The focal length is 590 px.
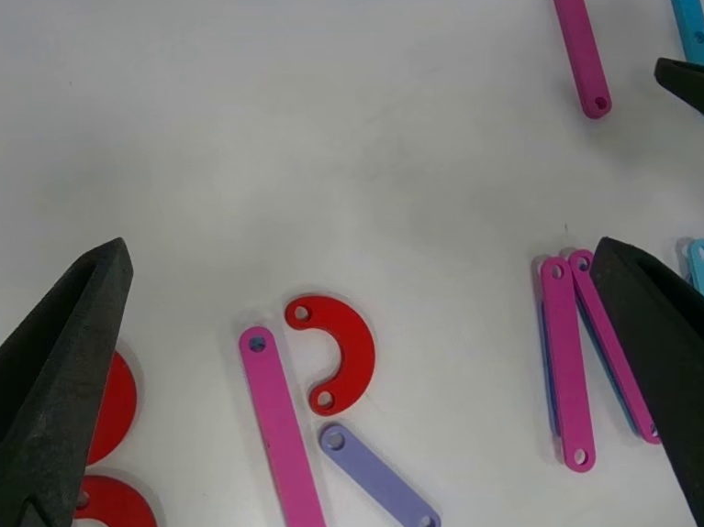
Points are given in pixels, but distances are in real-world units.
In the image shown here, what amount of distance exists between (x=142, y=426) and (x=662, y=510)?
0.319 m

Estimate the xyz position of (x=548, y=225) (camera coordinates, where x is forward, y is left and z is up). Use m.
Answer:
(0.390, -0.126, 0.024)

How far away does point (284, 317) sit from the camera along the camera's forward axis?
0.338 metres

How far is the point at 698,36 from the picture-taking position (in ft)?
1.443

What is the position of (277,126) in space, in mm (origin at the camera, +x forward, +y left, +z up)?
(357, 45, 82)

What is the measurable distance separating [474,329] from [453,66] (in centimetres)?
17.2

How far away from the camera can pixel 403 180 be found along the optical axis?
371 mm

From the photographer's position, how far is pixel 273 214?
0.347 metres

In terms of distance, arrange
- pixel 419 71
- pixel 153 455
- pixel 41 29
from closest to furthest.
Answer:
pixel 153 455
pixel 41 29
pixel 419 71

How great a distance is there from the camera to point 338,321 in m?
0.342

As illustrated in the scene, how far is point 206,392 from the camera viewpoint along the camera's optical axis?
1.049 ft

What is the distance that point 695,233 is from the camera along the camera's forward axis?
417mm

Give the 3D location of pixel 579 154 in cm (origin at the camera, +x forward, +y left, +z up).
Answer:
(40.6, -15.1, 7.3)

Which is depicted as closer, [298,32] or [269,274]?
[269,274]

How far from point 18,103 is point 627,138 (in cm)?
38.7

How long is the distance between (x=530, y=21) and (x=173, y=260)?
28.9 centimetres

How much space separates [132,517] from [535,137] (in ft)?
1.095

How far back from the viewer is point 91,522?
11.56 inches

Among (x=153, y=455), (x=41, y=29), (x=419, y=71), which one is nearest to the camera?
(x=153, y=455)

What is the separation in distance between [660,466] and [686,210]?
173 millimetres

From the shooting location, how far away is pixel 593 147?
1.343ft

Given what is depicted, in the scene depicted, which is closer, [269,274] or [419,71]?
[269,274]

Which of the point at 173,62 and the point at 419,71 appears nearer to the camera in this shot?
the point at 173,62
